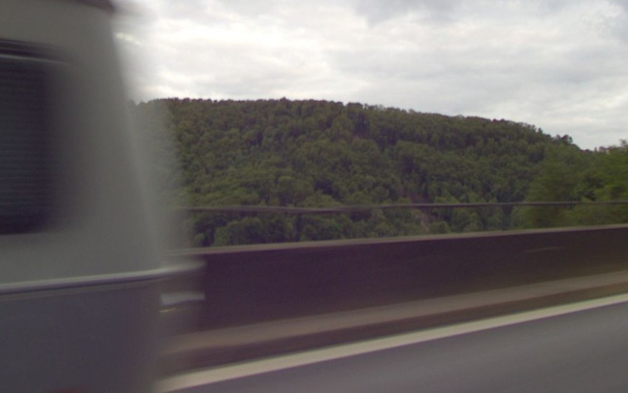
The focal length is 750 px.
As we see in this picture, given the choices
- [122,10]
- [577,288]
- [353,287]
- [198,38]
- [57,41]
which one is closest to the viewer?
[57,41]

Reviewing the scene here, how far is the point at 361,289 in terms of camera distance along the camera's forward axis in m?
8.22

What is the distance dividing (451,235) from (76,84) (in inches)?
298

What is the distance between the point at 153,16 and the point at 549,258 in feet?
30.5

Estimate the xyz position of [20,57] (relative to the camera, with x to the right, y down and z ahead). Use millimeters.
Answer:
(-829, -377, 2064)

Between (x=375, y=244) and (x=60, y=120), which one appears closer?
(x=60, y=120)

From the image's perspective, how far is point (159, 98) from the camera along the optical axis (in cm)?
245

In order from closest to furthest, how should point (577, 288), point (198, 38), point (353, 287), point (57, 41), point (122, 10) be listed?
point (57, 41) < point (122, 10) < point (198, 38) < point (353, 287) < point (577, 288)

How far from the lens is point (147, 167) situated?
2.38 metres

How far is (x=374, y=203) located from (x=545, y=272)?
342 centimetres

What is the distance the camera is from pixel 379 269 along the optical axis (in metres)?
8.43

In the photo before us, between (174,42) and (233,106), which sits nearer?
(174,42)

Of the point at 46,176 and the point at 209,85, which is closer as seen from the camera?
the point at 46,176

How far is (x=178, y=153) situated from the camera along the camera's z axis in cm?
241

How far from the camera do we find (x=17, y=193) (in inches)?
82.6

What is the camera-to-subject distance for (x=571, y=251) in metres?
11.2

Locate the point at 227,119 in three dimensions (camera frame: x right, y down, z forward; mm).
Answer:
(-302, -259, 2580)

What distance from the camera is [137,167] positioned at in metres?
2.36

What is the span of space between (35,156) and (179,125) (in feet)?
1.66

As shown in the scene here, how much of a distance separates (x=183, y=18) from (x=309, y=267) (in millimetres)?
5445

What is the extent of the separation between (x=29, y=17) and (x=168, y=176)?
646 mm

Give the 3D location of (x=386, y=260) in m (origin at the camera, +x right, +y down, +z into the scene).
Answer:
(0.80, 0.70, 8.54)

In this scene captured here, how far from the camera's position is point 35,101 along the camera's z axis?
2.16 metres
